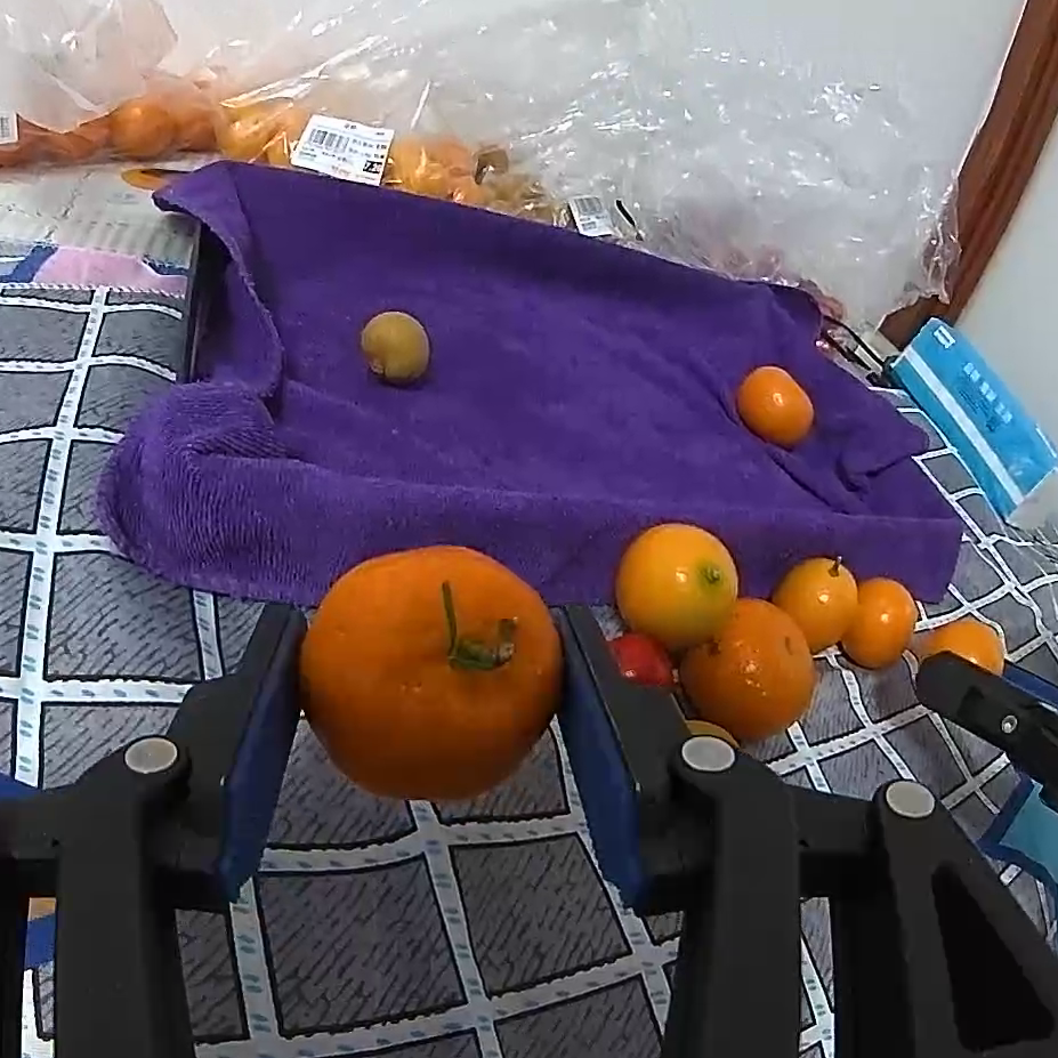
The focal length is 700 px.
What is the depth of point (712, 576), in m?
0.16
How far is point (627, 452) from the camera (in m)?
0.27
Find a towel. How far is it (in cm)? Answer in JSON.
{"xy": [554, 382], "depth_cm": 29.2}
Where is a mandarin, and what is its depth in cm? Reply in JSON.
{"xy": [434, 670], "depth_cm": 9.4}
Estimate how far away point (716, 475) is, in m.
0.28
